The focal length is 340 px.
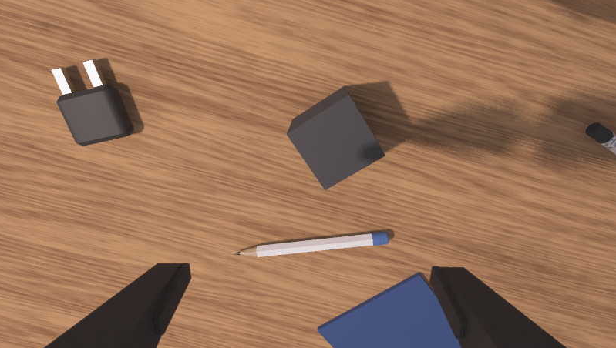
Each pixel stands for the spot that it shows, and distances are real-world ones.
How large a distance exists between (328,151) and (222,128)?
83mm

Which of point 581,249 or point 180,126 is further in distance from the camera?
point 581,249

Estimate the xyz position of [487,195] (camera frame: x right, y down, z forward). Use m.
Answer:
(0.129, 0.015, 0.243)

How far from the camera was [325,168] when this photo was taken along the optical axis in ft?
0.647

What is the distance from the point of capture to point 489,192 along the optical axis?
0.242 meters

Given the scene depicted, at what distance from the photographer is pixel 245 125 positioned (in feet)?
0.760

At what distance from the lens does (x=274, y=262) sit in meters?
0.272

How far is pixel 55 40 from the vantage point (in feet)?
0.712

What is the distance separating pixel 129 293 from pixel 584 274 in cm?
31.8

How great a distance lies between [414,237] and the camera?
258mm

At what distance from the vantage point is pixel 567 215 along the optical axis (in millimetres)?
246

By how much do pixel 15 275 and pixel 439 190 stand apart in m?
0.349

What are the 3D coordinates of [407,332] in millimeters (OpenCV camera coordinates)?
(84, 133, 287)

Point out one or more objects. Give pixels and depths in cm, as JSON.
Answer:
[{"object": "plug", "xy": [92, 108], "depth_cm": 21.8}, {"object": "tile", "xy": [394, 324], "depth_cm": 28.4}, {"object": "pencil", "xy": [318, 245], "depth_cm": 25.3}, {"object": "cube", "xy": [334, 138], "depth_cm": 19.0}]

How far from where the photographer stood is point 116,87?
0.742 ft

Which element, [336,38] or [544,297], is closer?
[336,38]

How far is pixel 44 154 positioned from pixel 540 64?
0.341m

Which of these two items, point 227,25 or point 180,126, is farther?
point 180,126
